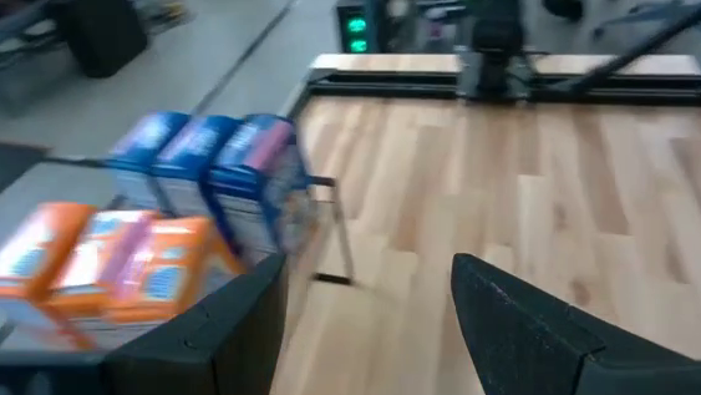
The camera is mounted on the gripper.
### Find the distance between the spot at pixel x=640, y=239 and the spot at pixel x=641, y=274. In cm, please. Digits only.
5.7

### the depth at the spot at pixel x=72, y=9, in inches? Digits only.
112.1

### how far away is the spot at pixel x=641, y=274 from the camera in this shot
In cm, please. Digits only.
48.3

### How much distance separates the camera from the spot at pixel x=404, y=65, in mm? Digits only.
897

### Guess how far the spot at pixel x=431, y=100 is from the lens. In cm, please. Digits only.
79.9

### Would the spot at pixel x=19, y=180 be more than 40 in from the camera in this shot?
yes

